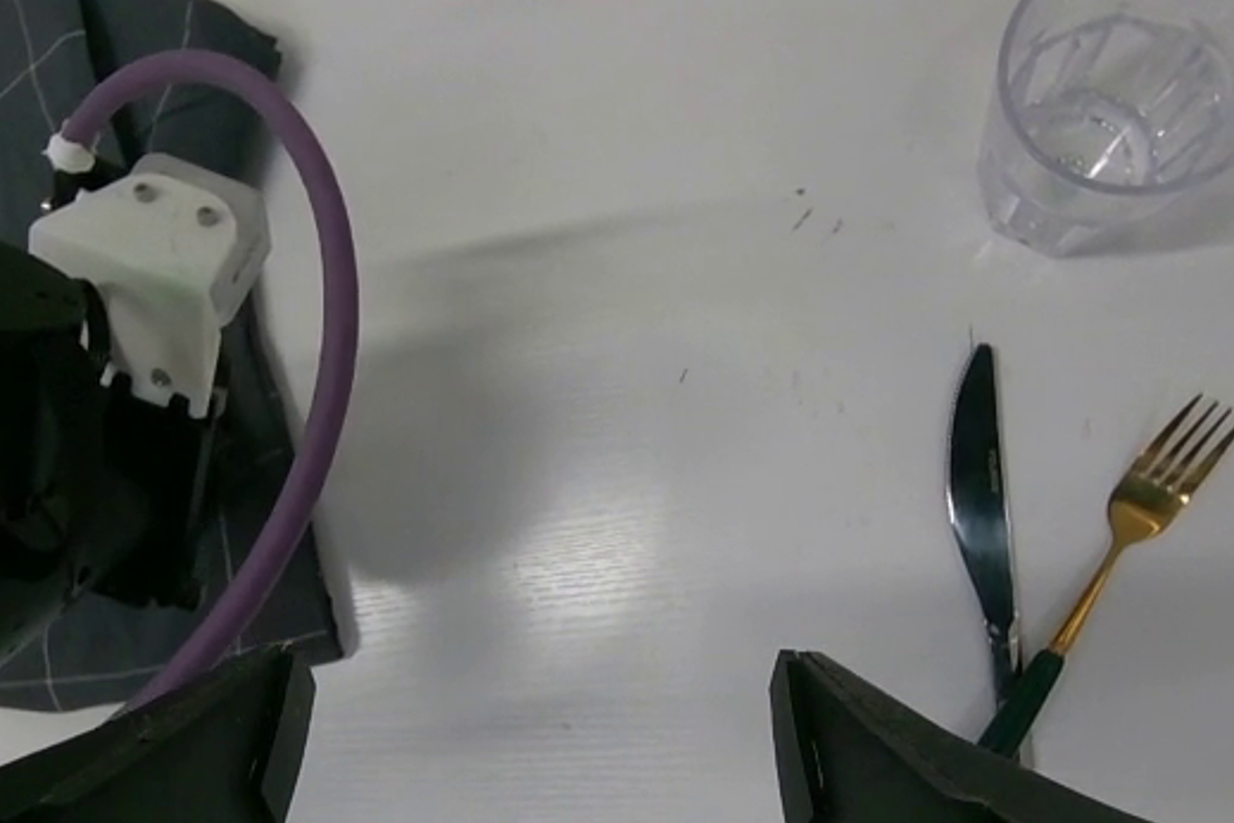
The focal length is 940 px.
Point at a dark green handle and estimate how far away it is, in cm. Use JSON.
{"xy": [1009, 731], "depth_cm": 35.7}
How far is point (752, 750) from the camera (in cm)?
39.0
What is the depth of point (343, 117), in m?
0.438
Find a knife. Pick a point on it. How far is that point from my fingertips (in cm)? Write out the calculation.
Where the fingertips would meet: at (535, 672), depth ≈ 14.9 cm
Knife: at (976, 469), depth ≈ 37.1 cm
Ahead = object depth - fingertip depth = 37.1 - 14.9 = 22.2 cm
Right of the fingertips ≈ 16.7 cm
Down from the fingertips ≈ -5.2 cm
Distance = sqrt(ahead^2 + right^2 + down^2) = sqrt(22.2^2 + 16.7^2 + (-5.2)^2) = 28.3 cm
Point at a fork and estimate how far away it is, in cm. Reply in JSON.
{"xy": [1166, 474], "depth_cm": 35.4}
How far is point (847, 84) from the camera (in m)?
0.385
